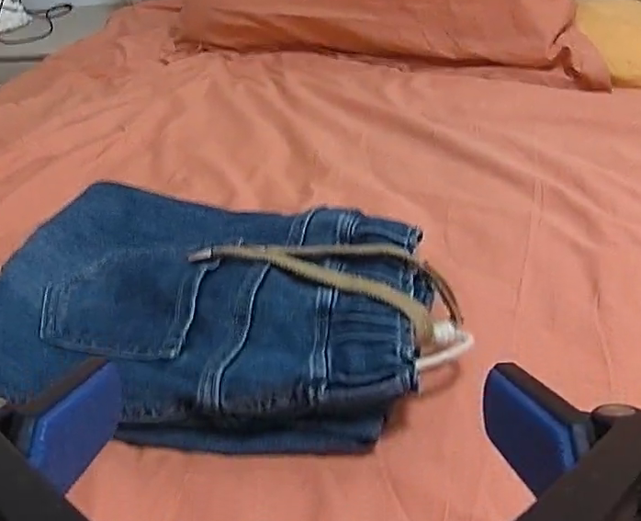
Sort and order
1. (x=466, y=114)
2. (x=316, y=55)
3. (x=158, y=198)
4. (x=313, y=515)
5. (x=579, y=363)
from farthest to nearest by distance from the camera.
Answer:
(x=316, y=55) > (x=466, y=114) > (x=158, y=198) > (x=579, y=363) > (x=313, y=515)

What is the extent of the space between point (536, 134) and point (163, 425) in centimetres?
54.3

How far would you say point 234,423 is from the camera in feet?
1.338

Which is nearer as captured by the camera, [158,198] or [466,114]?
[158,198]

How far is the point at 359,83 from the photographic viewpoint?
0.907 meters

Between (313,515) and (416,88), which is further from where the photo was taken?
(416,88)

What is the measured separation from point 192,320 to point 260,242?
3.79 inches

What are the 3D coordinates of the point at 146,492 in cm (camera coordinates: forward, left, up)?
(38.7, 10.4, -14.1)

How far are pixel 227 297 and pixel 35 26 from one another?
129.3 centimetres

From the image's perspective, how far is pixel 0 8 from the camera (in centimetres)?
142.9

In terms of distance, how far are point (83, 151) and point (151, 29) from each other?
0.522 meters

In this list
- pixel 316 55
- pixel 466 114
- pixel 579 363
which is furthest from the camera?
pixel 316 55

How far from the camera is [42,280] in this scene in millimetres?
499

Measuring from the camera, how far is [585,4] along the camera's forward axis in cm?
98.9

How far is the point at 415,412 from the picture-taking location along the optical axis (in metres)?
0.432

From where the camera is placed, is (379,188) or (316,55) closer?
(379,188)

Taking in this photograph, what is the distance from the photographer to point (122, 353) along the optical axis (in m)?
0.430

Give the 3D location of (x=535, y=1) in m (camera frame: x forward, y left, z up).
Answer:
(0.883, -0.307, 0.362)

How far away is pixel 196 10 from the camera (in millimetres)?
1067

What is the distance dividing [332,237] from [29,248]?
0.245 m

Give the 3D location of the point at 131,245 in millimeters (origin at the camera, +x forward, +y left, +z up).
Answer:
(551, 156, 11)

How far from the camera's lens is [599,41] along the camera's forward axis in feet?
2.937

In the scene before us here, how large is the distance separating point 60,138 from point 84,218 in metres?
0.275
